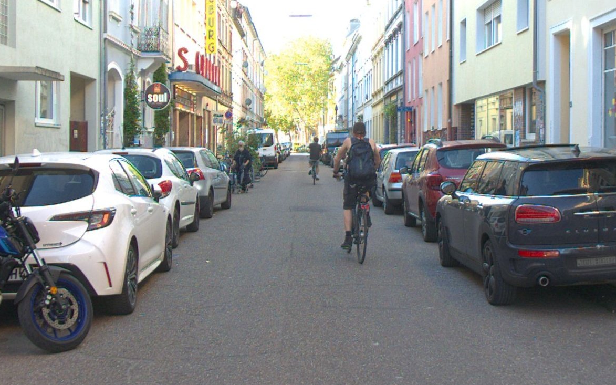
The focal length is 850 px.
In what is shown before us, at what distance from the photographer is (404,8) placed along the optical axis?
47327mm

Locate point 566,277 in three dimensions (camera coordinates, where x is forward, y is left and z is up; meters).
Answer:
(7.67, -2.35, -0.73)

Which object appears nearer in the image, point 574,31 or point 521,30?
point 574,31

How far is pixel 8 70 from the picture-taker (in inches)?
631

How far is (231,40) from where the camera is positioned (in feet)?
235

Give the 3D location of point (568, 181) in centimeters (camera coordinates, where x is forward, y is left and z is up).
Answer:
(787, -244, 9)

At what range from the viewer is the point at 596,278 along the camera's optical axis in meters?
7.69

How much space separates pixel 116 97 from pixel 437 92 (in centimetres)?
1366

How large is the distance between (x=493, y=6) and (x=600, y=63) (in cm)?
954

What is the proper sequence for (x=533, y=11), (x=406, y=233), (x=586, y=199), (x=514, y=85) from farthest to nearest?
(x=514, y=85) > (x=533, y=11) > (x=406, y=233) > (x=586, y=199)

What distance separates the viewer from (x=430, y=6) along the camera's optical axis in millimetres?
37283

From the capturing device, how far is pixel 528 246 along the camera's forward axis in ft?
25.6

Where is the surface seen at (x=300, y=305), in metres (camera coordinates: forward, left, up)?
(8.10, 0.07, -1.02)

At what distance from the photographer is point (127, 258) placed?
7.49m

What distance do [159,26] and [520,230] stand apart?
29.8 meters

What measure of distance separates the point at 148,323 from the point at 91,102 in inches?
733

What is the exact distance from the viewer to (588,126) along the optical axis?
686 inches

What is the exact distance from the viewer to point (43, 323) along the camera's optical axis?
21.0ft

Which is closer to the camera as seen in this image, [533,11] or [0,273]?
[0,273]

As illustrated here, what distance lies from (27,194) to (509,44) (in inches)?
741

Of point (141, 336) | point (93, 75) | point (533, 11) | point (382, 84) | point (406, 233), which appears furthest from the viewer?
point (382, 84)

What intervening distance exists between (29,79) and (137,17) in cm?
1409

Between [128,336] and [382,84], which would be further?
[382,84]
